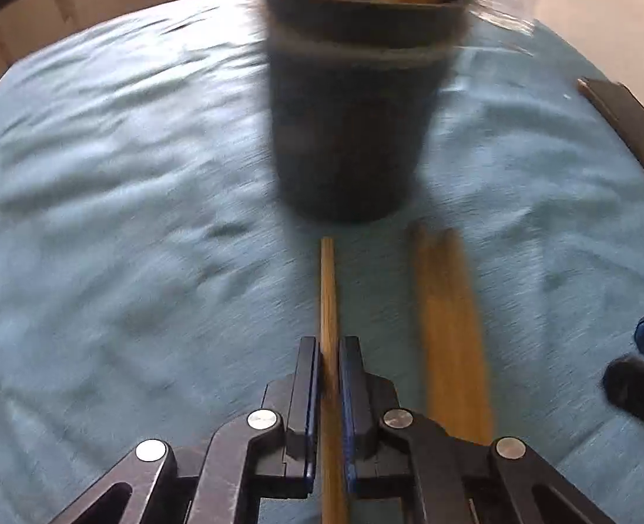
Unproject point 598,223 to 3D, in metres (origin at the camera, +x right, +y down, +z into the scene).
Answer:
(0.158, -0.021, 0.162)

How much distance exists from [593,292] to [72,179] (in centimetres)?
29.3

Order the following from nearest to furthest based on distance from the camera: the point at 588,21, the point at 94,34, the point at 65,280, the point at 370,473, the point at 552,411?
the point at 370,473, the point at 552,411, the point at 65,280, the point at 94,34, the point at 588,21

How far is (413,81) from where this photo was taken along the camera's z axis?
0.294 ft

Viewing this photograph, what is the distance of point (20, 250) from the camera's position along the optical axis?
0.493 feet

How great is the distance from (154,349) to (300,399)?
71mm

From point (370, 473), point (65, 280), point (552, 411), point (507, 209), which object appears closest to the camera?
point (370, 473)

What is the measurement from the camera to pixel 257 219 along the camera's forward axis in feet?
0.53

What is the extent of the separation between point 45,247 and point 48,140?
0.11 meters

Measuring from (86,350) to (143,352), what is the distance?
0.03 m

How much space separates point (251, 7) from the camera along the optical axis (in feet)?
0.97

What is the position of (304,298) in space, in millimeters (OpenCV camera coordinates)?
(-7, 14, 141)

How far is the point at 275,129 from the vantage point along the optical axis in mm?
127

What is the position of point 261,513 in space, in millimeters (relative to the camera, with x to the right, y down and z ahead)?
(-21, 85, 100)

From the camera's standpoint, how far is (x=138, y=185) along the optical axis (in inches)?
6.75

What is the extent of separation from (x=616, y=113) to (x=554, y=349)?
0.24m

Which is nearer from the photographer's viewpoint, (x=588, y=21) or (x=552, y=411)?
(x=552, y=411)

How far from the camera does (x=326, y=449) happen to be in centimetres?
10.9

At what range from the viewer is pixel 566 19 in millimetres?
374

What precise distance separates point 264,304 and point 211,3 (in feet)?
1.18

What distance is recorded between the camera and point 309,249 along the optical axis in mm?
153

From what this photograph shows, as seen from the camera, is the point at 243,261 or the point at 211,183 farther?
the point at 211,183
